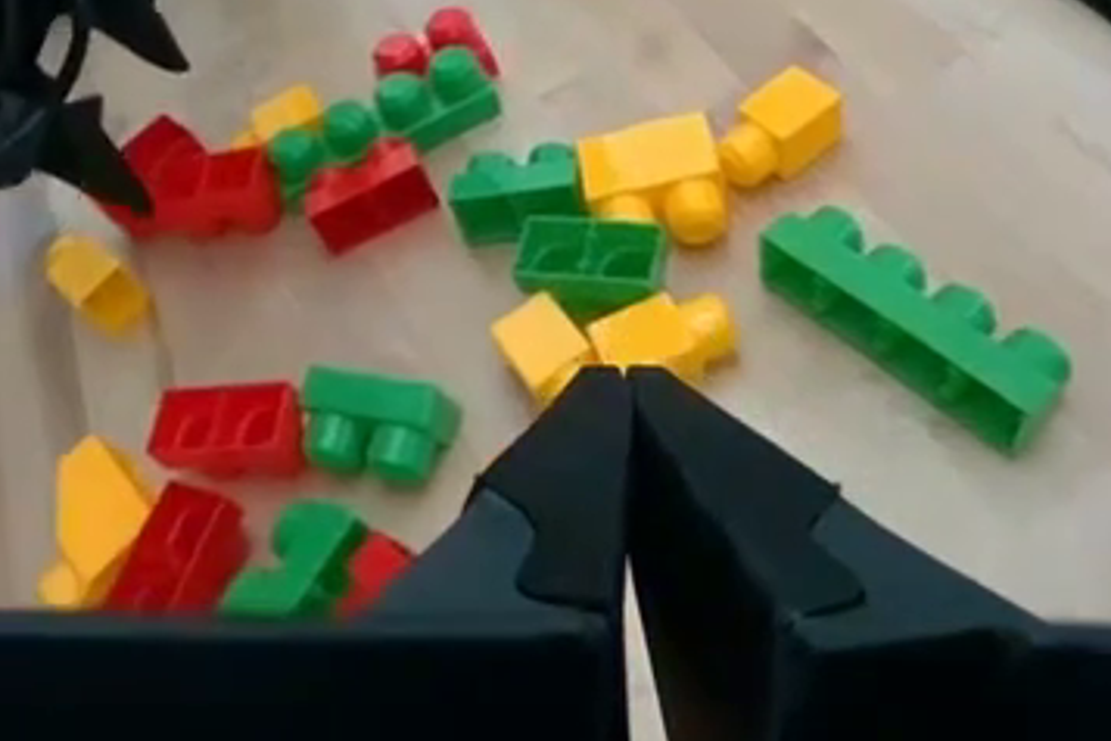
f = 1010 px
The estimated width of the yellow block at (782, 138) is 4.2 cm.
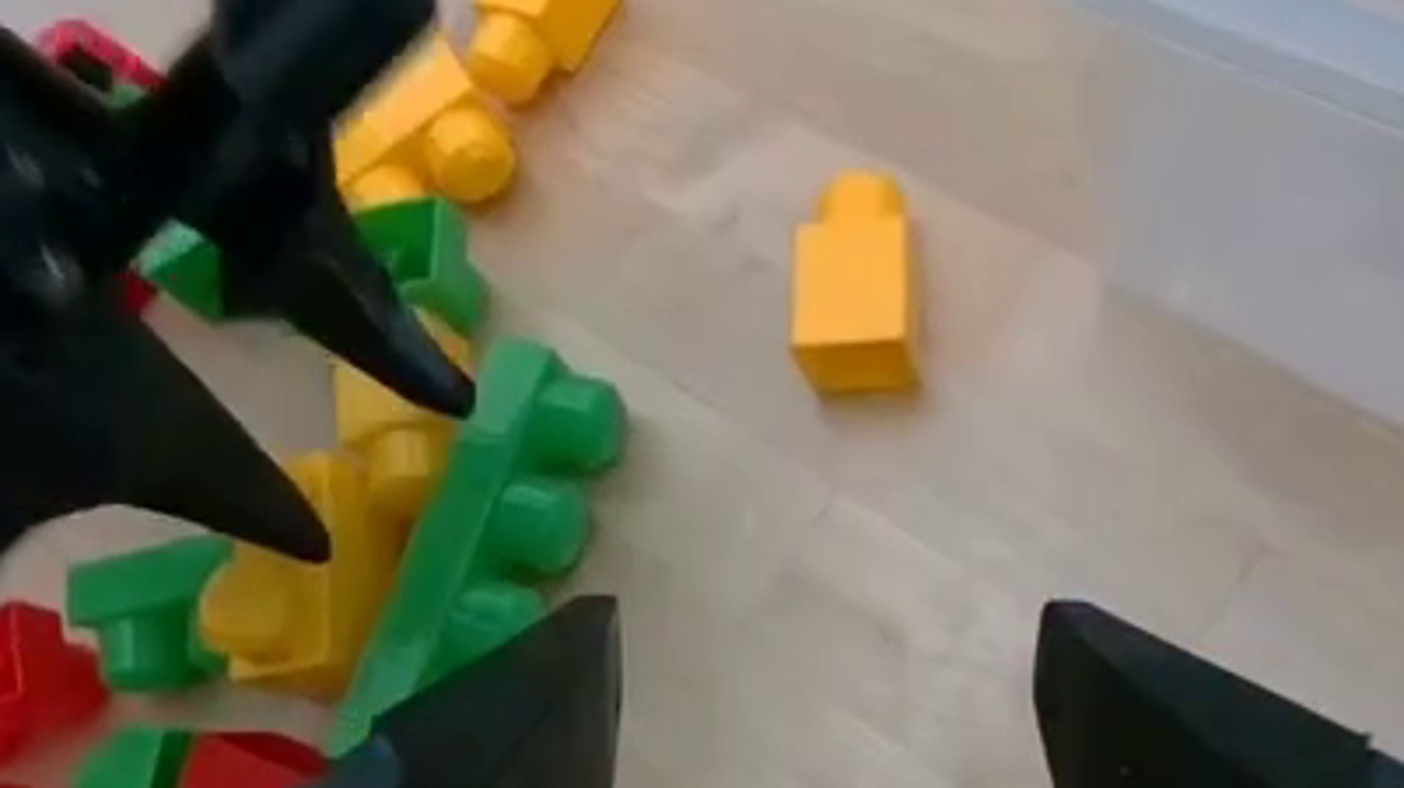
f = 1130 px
The estimated width of the small yellow block at (856, 243) is 3.1 cm.
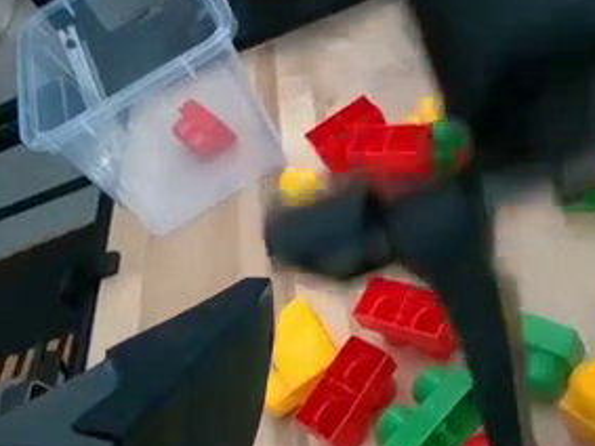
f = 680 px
The estimated width of the small red block at (352, 394) is 4.1 cm.
